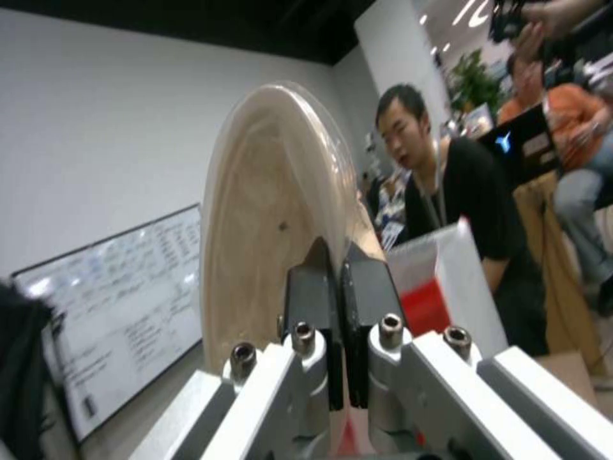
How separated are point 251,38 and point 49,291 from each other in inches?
143.15

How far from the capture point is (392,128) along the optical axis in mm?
1164

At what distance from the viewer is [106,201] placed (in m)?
2.44

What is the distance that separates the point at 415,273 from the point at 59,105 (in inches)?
114.29

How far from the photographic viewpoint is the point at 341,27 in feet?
19.71

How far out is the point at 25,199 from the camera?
6.744 feet

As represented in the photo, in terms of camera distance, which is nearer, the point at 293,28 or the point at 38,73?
the point at 38,73

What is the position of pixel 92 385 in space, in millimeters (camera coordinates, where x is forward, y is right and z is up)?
(2027, -1401, -754)

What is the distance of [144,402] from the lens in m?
2.40

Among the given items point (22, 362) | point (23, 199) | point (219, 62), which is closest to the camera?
point (22, 362)

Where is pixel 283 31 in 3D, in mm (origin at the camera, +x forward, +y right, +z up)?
(5348, -380, 2586)

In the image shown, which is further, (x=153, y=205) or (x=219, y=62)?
(x=219, y=62)

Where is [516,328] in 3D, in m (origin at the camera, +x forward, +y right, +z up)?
(1.015, 0.691, -0.235)

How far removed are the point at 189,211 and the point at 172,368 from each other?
1.07 m

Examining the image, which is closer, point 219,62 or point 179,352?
point 179,352

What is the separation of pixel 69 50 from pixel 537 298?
334.1 cm

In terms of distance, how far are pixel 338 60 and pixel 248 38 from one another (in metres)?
2.23

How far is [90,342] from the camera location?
207.1 centimetres

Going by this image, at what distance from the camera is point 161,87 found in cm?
314.0

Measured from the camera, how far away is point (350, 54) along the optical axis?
602.2cm

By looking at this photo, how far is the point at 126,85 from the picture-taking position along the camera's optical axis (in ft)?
9.32

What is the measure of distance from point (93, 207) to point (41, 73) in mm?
841

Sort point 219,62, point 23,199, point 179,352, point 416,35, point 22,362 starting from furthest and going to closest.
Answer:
point 416,35 → point 219,62 → point 179,352 → point 23,199 → point 22,362
